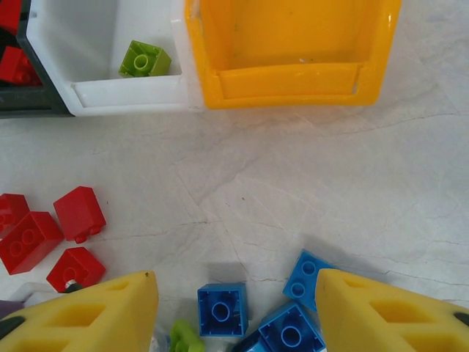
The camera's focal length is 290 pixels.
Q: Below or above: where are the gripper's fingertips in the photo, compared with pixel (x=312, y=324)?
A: above
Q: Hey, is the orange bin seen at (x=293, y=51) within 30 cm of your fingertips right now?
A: yep
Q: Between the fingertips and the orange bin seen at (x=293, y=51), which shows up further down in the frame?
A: the fingertips
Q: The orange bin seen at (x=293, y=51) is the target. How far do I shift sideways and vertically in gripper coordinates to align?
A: right 4.8 cm; up 6.1 cm
